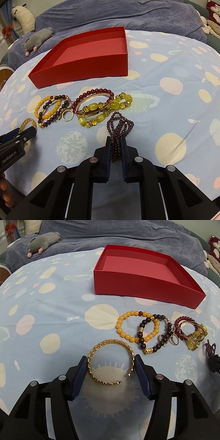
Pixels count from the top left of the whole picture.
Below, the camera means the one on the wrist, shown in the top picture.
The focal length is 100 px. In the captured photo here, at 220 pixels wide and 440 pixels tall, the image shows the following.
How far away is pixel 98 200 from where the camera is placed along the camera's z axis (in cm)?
9.1

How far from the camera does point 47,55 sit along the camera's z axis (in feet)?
0.832

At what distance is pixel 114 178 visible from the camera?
105 mm

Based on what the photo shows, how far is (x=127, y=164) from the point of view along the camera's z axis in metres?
0.069

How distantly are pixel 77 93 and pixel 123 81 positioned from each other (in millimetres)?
87

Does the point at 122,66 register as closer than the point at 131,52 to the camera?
Yes

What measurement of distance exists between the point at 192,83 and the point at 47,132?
0.953ft

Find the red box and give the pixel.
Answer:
(88,56)

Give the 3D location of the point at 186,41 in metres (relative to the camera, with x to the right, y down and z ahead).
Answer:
(0.323, -0.308, 0.292)

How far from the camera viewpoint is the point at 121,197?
3.55 inches

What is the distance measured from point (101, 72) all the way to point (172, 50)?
0.793ft

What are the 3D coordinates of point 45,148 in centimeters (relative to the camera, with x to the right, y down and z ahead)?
(-10.7, 6.1, 14.1)

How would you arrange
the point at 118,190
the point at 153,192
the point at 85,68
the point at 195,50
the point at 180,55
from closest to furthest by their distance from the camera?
the point at 153,192
the point at 118,190
the point at 85,68
the point at 180,55
the point at 195,50

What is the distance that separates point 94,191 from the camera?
0.322 feet

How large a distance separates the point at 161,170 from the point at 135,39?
38.4 centimetres

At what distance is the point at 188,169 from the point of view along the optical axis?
88 mm

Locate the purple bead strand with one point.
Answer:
(118, 134)

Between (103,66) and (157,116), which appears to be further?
(103,66)

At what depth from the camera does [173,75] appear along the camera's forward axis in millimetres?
178
